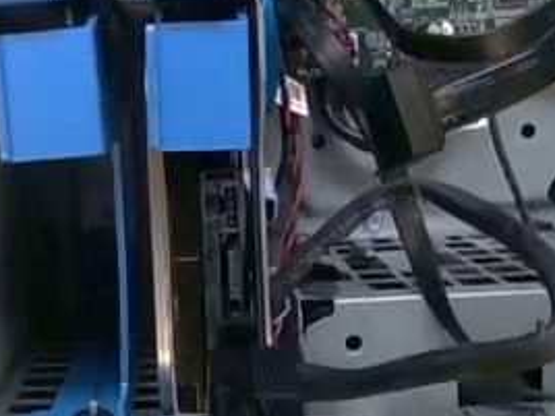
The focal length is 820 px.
camera-to-point (104, 307) minus camera-to-point (286, 332)?
Answer: Approximately 64mm.
Where along the depth axis is point (40, 5), counting from the camera?
Answer: Approximately 158mm.
How much distance separates the camera from the disk @ (214, 222)?
Answer: Approximately 173mm.
